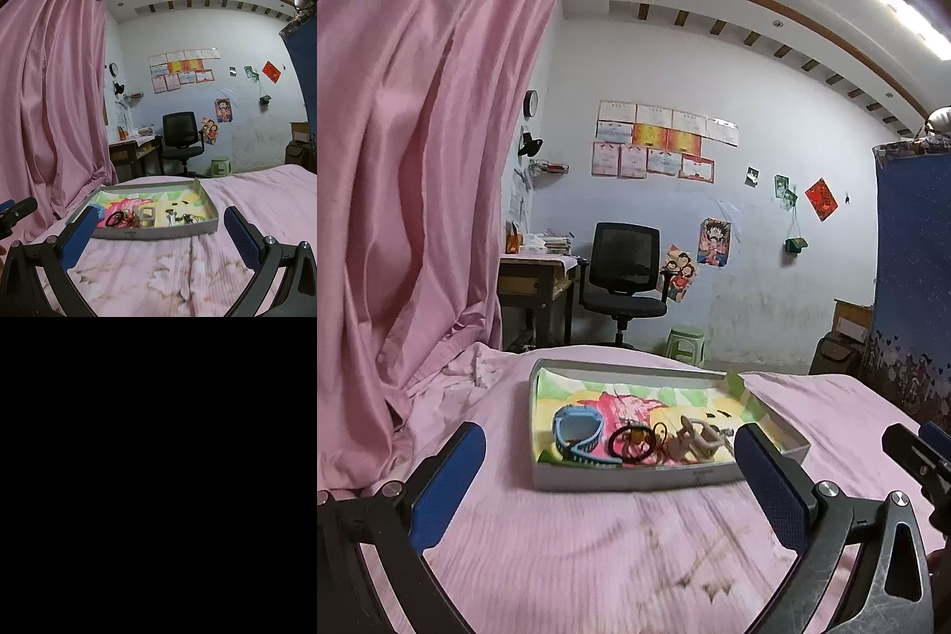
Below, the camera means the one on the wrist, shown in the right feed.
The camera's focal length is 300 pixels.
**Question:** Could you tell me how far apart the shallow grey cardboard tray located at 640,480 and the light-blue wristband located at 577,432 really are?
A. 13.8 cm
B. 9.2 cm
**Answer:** B. 9.2 cm

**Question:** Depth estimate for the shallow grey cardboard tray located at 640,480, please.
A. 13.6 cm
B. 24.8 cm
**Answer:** B. 24.8 cm

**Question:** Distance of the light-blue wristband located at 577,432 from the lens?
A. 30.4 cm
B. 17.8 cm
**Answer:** A. 30.4 cm

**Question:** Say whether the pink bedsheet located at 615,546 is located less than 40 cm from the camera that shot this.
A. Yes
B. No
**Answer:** A. Yes

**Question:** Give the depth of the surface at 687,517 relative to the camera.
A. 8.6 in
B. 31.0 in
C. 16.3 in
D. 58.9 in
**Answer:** A. 8.6 in

